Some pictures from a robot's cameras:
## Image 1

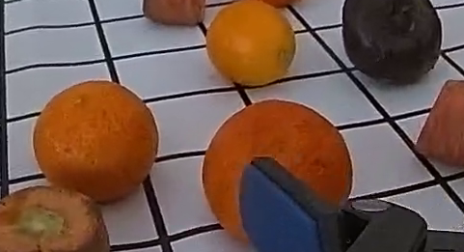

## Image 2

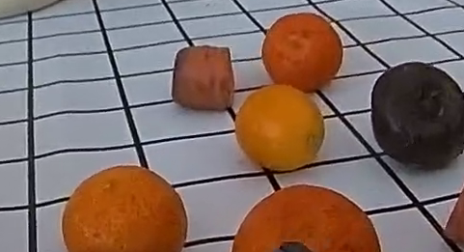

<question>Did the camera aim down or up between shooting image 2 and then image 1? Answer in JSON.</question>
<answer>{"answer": "down"}</answer>
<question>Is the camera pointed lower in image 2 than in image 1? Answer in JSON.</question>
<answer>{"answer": "no"}</answer>
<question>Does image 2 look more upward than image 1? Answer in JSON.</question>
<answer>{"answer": "yes"}</answer>
